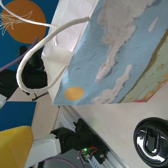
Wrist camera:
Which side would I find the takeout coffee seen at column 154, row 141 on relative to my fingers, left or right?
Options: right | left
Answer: right
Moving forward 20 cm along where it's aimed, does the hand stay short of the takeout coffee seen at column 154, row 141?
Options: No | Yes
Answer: No
